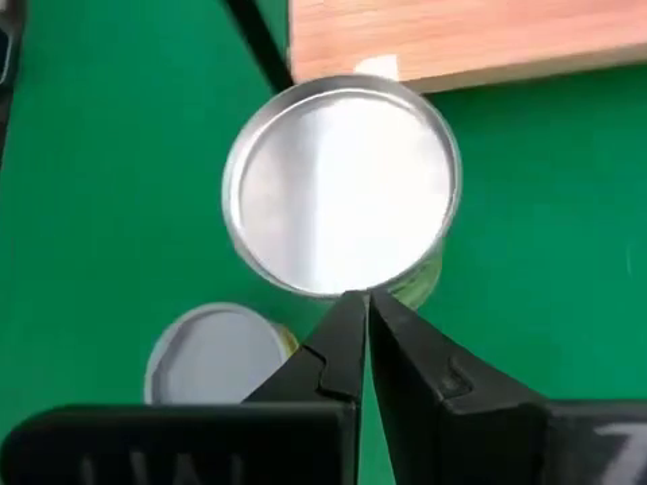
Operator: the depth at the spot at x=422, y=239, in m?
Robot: 0.120 m from the camera.
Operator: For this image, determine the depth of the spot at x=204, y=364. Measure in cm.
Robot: Looks like 19.3 cm.
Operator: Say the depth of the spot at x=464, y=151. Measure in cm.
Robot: Roughly 21.9 cm.
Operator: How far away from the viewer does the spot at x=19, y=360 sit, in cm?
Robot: 24.4 cm from the camera.
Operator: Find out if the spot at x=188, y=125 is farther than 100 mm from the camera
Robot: Yep
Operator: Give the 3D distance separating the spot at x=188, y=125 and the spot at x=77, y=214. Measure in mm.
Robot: Just about 84 mm.
